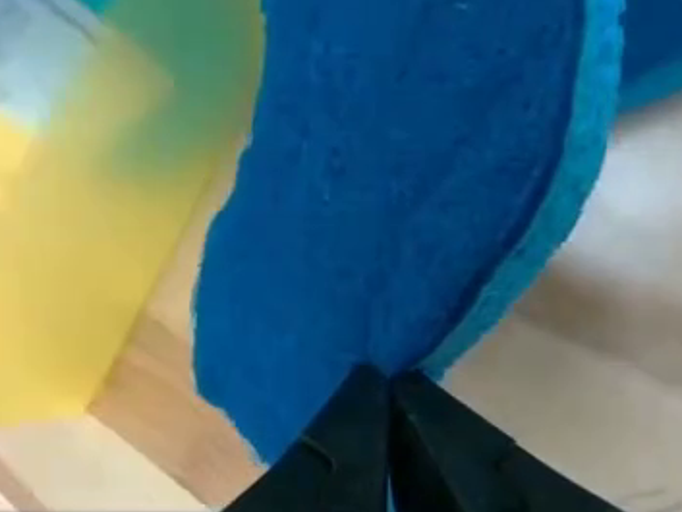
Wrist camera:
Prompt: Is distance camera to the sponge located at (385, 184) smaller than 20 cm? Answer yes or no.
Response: yes

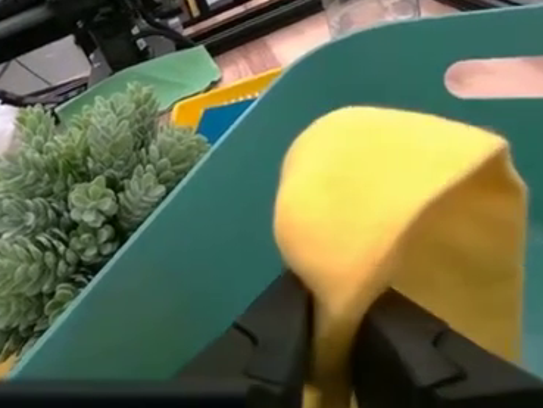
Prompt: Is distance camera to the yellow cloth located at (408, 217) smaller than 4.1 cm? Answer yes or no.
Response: no

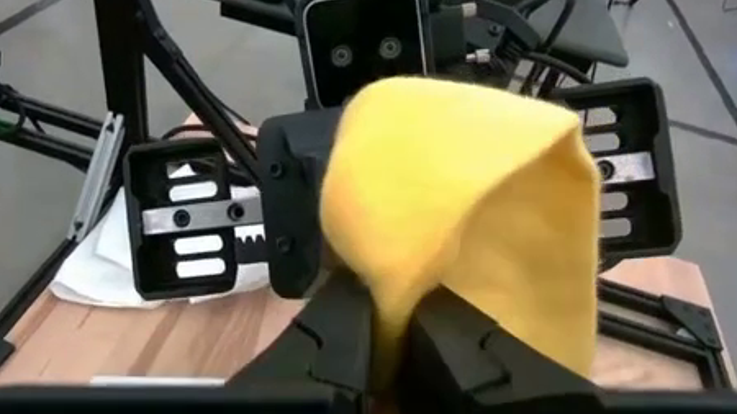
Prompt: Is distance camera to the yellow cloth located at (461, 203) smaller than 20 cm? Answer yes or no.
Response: yes

